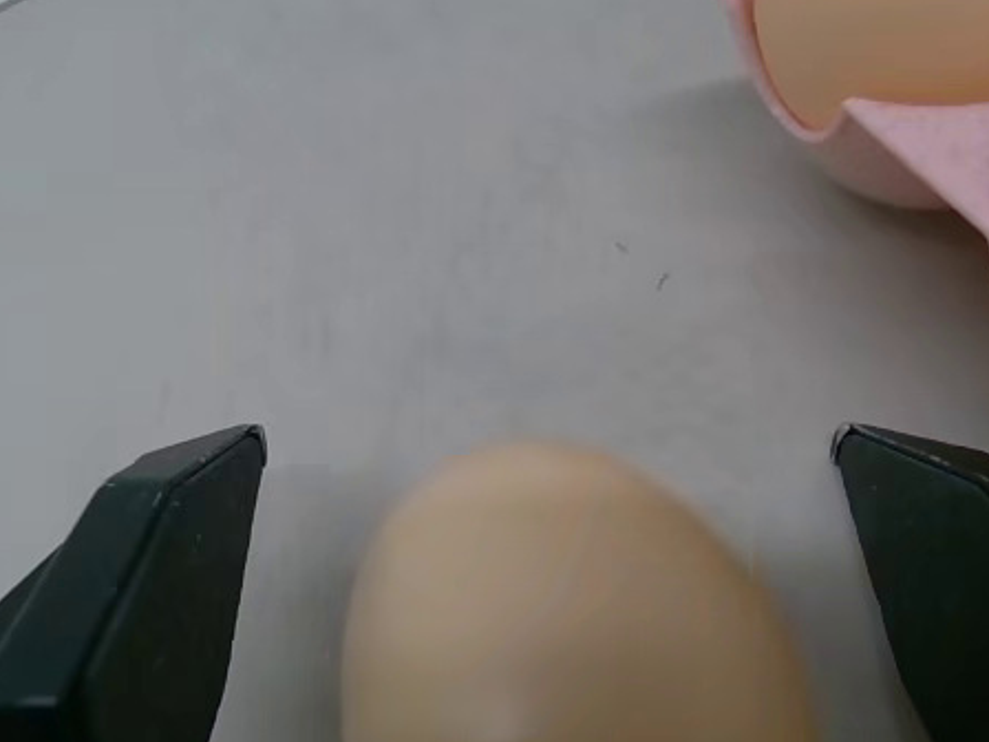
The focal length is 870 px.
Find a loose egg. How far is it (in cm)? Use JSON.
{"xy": [579, 687], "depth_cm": 6.9}
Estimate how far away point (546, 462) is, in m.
0.083
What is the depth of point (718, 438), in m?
0.109
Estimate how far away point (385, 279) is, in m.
0.134
